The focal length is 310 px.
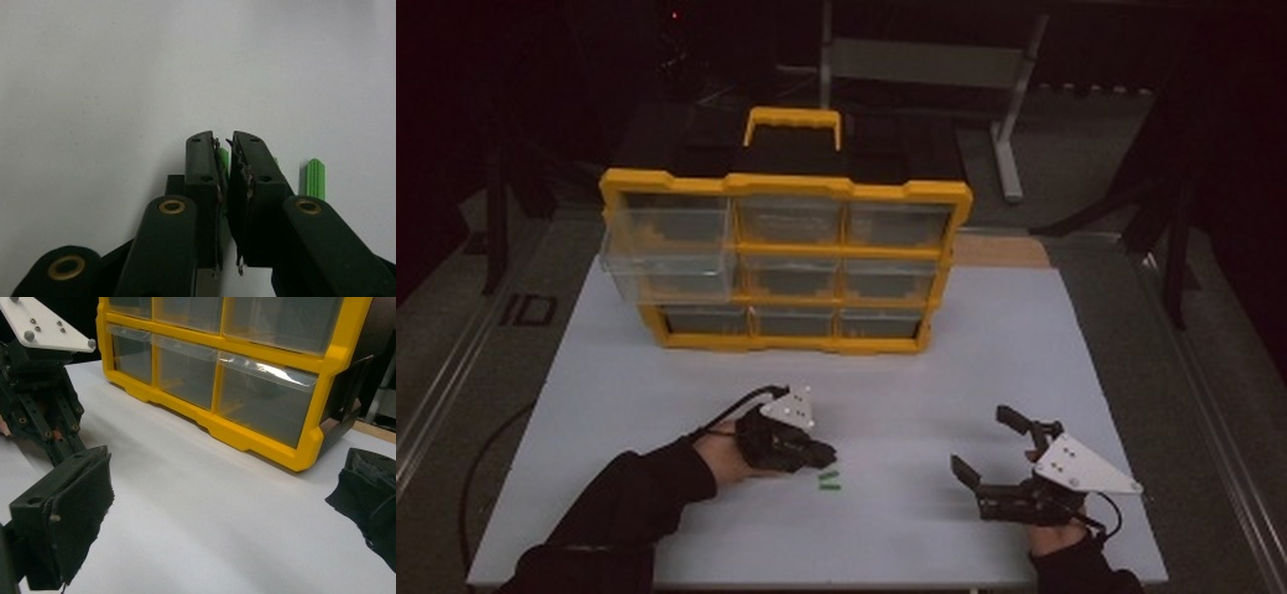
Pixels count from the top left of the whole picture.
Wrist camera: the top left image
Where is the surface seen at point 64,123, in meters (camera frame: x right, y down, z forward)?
(-0.050, -0.010, 0.114)

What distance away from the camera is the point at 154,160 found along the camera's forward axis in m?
0.112

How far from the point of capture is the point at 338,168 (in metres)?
0.122

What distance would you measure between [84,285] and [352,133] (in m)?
0.120

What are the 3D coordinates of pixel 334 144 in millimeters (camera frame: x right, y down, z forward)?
(56, -2, 127)

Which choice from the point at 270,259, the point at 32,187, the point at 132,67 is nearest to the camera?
the point at 270,259

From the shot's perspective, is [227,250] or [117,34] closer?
[227,250]

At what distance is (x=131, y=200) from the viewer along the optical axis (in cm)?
10.4

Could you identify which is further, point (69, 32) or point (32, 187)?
point (69, 32)

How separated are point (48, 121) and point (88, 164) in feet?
0.078

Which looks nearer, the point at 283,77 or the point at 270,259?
the point at 270,259

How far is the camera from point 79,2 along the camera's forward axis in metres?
0.146

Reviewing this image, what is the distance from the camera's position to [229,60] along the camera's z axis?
142 mm

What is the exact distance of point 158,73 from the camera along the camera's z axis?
0.132 metres

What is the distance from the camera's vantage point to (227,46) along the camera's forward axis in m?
0.146

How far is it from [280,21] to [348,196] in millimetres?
95

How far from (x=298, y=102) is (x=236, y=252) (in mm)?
75

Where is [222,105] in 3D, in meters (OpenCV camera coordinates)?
(0.010, -0.018, 0.129)

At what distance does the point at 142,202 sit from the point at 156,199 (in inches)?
1.41

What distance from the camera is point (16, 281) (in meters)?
0.088

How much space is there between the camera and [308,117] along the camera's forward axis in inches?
5.21

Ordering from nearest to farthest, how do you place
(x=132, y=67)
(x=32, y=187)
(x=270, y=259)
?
1. (x=270, y=259)
2. (x=32, y=187)
3. (x=132, y=67)
